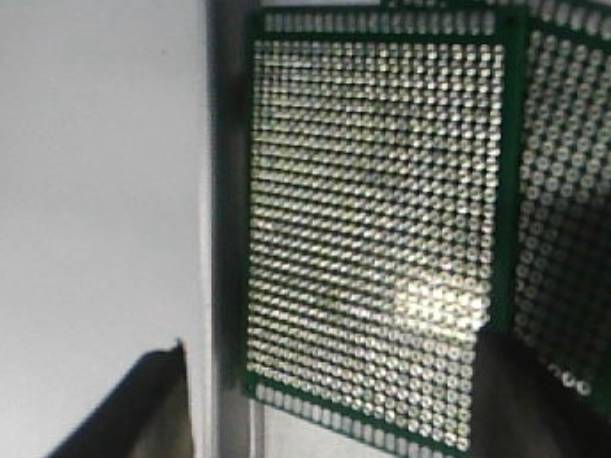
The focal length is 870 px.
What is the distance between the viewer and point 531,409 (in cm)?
9.4

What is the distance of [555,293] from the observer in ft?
0.454

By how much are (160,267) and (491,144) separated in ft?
0.313

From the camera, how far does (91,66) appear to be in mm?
216

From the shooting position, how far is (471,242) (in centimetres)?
14.7

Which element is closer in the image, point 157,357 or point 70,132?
point 157,357

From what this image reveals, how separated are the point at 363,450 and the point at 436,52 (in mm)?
77

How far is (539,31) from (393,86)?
0.029 metres

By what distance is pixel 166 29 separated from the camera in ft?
0.645

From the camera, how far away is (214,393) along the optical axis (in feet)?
0.612

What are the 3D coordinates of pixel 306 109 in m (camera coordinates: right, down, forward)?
(0.000, -0.023, 0.168)

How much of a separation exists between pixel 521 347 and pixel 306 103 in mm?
76

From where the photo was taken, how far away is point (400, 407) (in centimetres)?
16.2

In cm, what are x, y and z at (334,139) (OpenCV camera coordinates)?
(0.6, -1.7, 16.4)

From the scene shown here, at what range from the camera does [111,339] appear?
0.739 ft

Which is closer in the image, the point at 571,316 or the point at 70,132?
the point at 571,316

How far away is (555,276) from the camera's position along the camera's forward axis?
138 mm

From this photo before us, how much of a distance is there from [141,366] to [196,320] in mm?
95

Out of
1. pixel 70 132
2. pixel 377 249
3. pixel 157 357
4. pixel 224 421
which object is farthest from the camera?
pixel 70 132

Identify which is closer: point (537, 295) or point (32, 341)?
point (537, 295)

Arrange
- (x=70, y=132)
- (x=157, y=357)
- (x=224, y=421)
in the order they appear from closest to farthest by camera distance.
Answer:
(x=157, y=357), (x=224, y=421), (x=70, y=132)

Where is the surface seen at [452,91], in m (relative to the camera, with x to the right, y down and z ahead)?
(0.025, -0.023, 0.145)

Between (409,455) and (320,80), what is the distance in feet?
0.233
